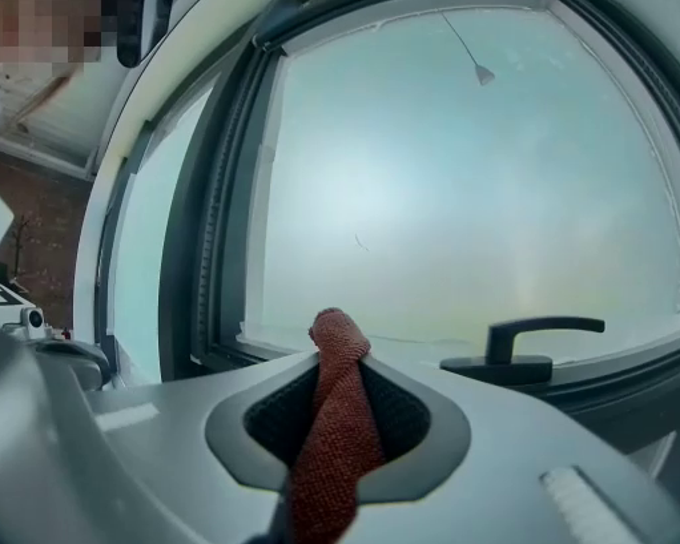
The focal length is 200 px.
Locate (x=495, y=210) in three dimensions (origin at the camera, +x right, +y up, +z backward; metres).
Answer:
(0.192, 0.073, -0.204)

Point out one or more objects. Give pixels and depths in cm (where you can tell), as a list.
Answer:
- cloth [332,455]
- handle [502,343]: 16.2 cm
- glass [479,188]

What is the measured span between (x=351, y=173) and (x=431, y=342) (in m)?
0.27

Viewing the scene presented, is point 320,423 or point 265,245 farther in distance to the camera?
point 265,245

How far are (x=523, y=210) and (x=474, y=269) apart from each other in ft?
0.33

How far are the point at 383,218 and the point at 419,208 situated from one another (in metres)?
0.05

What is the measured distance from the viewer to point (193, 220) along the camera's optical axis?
30.5cm

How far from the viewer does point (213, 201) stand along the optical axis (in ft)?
1.03

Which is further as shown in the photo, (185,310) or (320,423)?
(185,310)

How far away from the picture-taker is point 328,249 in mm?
312

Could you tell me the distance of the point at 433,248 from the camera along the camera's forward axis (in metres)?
0.24

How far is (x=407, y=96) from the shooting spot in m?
0.27

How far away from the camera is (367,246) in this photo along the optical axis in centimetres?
28.4

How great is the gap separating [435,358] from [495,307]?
0.309 ft

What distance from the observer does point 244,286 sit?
0.36 m

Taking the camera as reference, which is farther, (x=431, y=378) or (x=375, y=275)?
(x=375, y=275)

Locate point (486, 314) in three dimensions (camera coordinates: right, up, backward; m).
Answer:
(0.172, -0.053, -0.206)

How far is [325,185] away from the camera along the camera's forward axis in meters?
0.32
